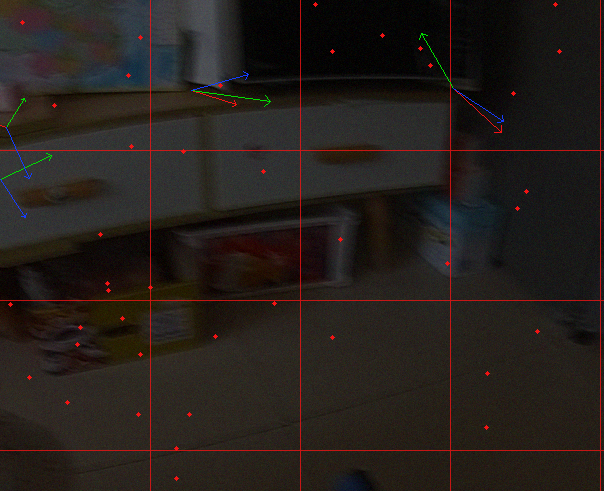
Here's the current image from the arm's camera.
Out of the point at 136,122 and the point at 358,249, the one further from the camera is the point at 358,249.
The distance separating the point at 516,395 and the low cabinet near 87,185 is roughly 30.6 in.
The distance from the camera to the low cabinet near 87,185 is 30.6 in.
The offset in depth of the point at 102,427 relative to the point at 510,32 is -10.8 in.
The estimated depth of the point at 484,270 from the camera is 47.3 in.
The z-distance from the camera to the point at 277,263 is 41.0 in.
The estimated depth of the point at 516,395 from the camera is 33.7 in.
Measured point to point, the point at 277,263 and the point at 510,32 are 27.1 in apart.
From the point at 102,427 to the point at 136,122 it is 18.3 in.
